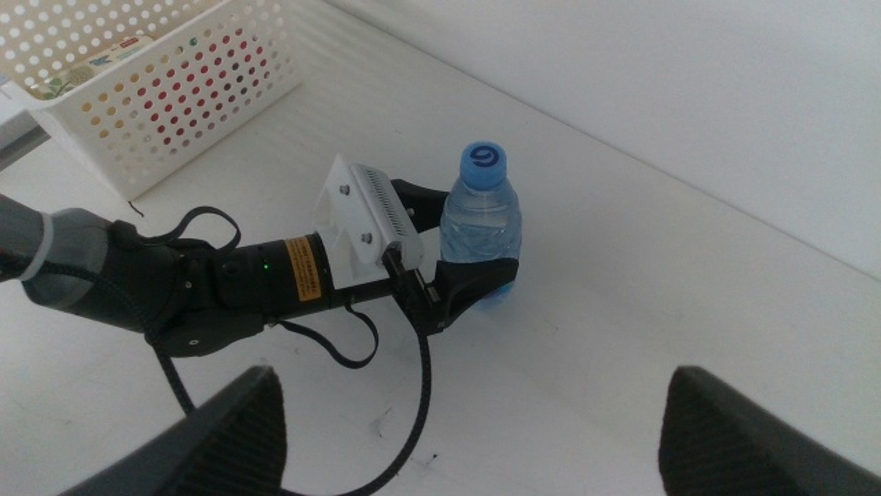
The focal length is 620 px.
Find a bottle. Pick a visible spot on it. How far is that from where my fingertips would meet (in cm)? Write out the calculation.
Where the fingertips would meet: at (474, 414), depth ~ 11.9 cm
Bottle: at (482, 222), depth ~ 45.3 cm
Ahead = object depth - fingertip depth = 45.3 - 11.9 = 33.4 cm
Right of the fingertips ~ 2.4 cm
Down from the fingertips ~ -5.0 cm
Distance = sqrt(ahead**2 + right**2 + down**2) = sqrt(33.4**2 + 2.4**2 + (-5.0)**2) = 33.9 cm
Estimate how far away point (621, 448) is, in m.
0.488
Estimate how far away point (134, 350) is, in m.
0.540
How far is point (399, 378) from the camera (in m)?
0.523
